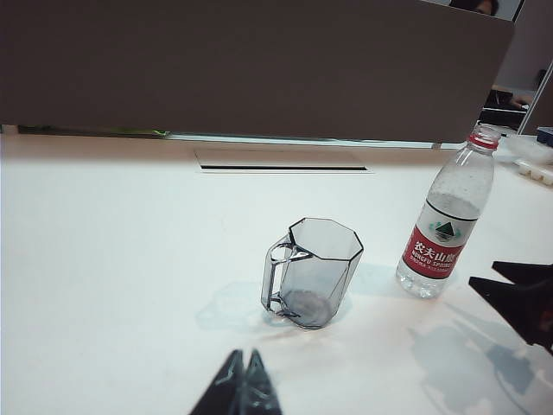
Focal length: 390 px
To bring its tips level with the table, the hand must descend 25 centimeters.
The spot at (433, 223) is 11 centimeters above the table.
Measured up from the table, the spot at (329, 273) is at 8 centimeters.
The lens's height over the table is 33 centimeters.
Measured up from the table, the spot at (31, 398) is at 0 centimeters.
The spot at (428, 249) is 7 centimeters above the table.
